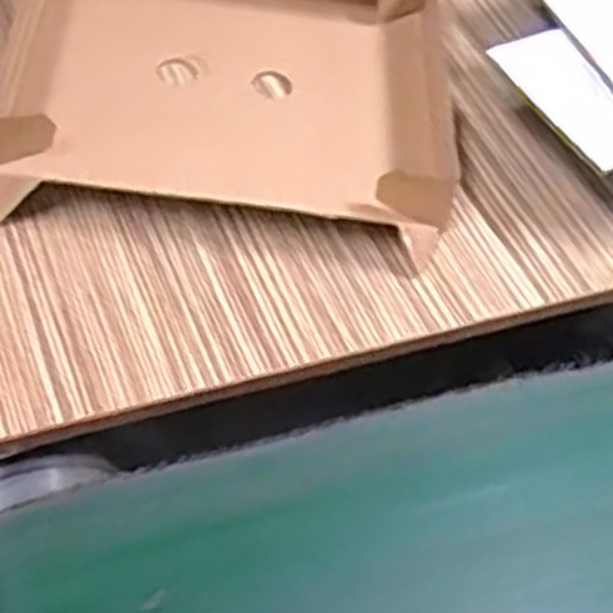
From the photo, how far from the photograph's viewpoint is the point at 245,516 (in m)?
0.549

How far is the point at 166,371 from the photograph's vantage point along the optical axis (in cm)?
56.1

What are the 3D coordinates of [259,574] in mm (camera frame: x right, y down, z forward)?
(-26, 146, 536)

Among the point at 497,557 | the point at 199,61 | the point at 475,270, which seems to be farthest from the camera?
the point at 199,61

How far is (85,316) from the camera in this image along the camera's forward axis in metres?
0.571

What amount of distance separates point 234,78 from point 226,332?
0.233 m

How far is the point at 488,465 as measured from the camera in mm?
610

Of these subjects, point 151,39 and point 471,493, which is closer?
point 471,493

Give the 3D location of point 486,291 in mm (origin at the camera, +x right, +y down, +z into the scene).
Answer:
(115, -10, 645)

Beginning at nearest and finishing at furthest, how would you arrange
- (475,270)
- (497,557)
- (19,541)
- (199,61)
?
(19,541)
(497,557)
(475,270)
(199,61)

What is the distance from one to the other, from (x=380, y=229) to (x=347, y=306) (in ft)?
0.211

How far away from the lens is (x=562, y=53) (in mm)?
697

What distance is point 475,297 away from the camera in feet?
2.106

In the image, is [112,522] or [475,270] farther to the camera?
[475,270]

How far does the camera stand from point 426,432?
61.1cm

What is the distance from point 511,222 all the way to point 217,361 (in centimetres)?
23.7

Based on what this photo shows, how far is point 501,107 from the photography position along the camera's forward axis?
0.758 m

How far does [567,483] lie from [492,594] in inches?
3.70

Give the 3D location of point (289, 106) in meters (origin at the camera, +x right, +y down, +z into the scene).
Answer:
(-0.013, -0.148, 0.720)

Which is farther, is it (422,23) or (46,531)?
(422,23)

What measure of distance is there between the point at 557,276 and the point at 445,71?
0.634 ft

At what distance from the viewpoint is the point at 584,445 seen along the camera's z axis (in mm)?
636

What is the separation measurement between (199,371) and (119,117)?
217 mm
